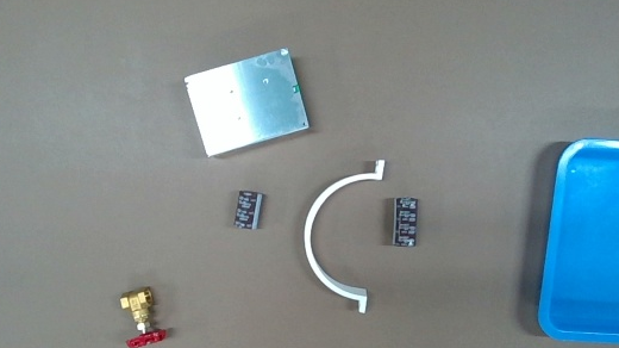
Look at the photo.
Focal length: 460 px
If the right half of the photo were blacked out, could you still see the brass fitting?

yes

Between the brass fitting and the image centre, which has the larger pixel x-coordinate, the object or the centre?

the centre

